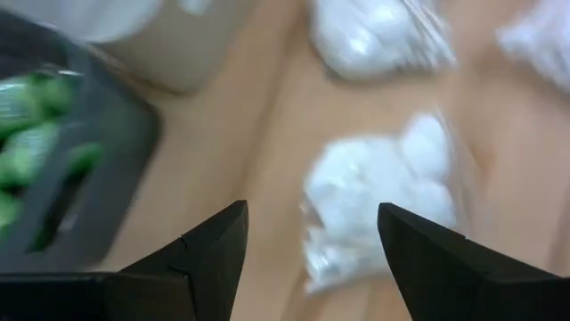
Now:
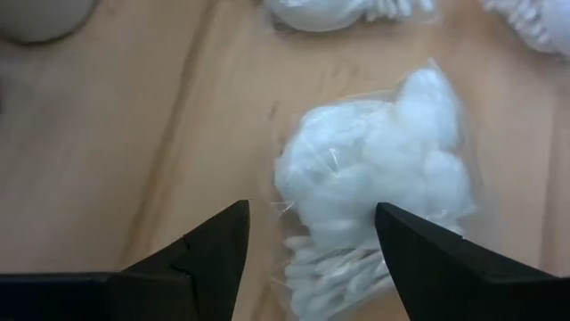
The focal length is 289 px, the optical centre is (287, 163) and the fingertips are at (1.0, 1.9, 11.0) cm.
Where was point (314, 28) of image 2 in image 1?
[359, 79]
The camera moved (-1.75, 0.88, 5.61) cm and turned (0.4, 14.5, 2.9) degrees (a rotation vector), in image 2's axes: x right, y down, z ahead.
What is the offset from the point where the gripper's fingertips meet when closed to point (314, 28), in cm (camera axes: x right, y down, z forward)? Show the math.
In image 1: (359, 79)
Lens distortion: small
With the camera's turn undone = (359, 79) rotated by (-0.4, -14.5, -2.9) degrees = (280, 82)
Disparity in y = 82 - 28 = 54 px
Pixels from centre = 82 - 163 = -81 px
Depth = (focal length * move down - pixels from centre * move ahead) / disparity = (289 * 0.88 - (-81) * 5.61) / 54 = (254.32 - (-454.41)) / 54 = 708.73 / 54 = 13.1 cm
Right of the camera = (x - centre x) * depth / focal length = (314 - 287) * 13.1 / 289 = 1.2 cm
Down from the camera = (y - centre y) * depth / focal length = (28 - 163) * 13.1 / 289 = -6.1 cm
Offset = (right, down, depth) - fingertips = (1.2, -6.1, 13.1) - (1.0, 1.9, 11.0) = (0.2, -8.0, 2.1) cm
If I closed now, would that point be between the fingertips? no
